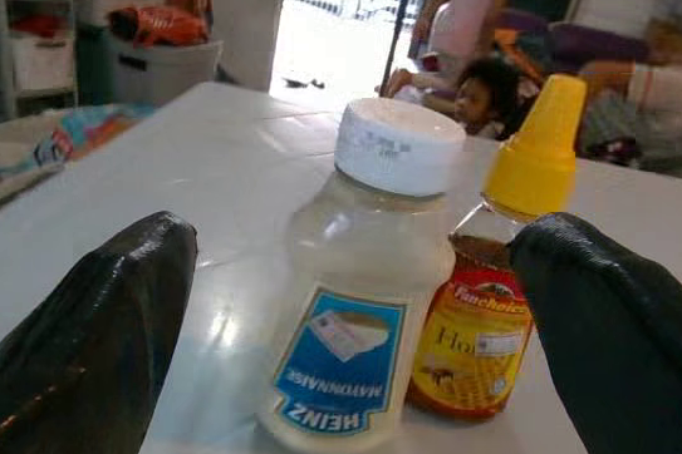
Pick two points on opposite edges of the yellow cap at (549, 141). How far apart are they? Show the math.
Actual size ≈ 5.5 cm
Edges: (517, 211), (578, 80)
Size in the image = √((578 - 517)² + (211 - 80)²) = 145 px
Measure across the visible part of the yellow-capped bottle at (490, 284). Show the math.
Actual size ≈ 15.5 cm
Edges: (452, 415), (550, 78)
Size in the image = √((550 - 452)² + (415 - 78)²) = 351 px
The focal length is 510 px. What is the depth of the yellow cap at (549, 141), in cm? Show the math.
Depth = focal length · actual size / size in the image = 510 · 5.5 / 145 = 19.3 cm
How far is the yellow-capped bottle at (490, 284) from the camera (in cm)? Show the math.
Depth = focal length · actual size / size in the image = 510 · 15.5 / 351 = 22.5 cm
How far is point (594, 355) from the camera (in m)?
0.075
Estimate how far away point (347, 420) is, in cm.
20.1
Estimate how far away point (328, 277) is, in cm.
18.2
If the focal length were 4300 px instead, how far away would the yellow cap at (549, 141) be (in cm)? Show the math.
Depth = focal length · actual size / size in the image = 4300 · 5.5 / 145 = 163.1 cm
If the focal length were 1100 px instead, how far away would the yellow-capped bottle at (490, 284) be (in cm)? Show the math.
Depth = focal length · actual size / size in the image = 1100 · 15.5 / 351 = 48.6 cm
